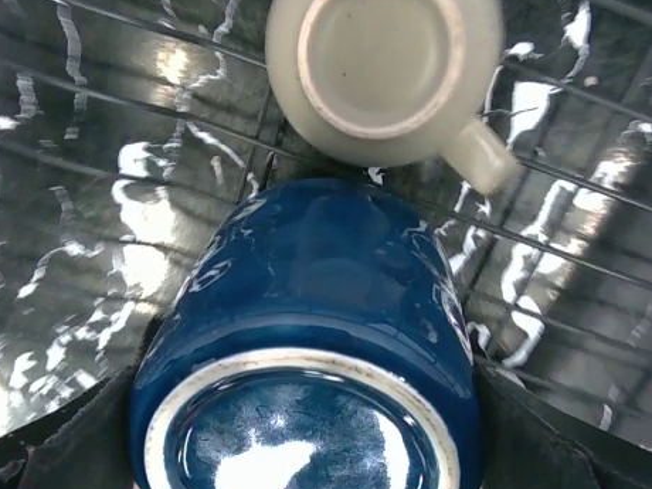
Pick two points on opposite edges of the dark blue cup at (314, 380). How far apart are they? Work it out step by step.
True span ~ 7.1 cm
Endpoints: (136, 380), (471, 380)
Span in pixels = 471 - 136 = 335 px
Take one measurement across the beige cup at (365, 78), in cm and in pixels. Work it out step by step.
True span ~ 5.7 cm
Endpoints: (270, 78), (491, 78)
Span in pixels = 491 - 270 = 221 px
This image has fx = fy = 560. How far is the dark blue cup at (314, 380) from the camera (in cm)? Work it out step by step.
Distance from the camera = focal length * true span / span in pixels = 560 * 7.1 / 335 = 11.9 cm
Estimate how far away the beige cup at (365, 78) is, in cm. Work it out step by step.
Distance from the camera = focal length * true span / span in pixels = 560 * 5.7 / 221 = 14.4 cm
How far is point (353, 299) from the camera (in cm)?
11.2
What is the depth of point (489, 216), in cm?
22.7
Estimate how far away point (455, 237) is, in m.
0.232
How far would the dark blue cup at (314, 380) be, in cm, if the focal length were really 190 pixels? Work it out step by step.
Distance from the camera = focal length * true span / span in pixels = 190 * 7.1 / 335 = 4.0 cm
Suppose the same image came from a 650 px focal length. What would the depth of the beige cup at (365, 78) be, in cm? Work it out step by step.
Distance from the camera = focal length * true span / span in pixels = 650 * 5.7 / 221 = 16.8 cm
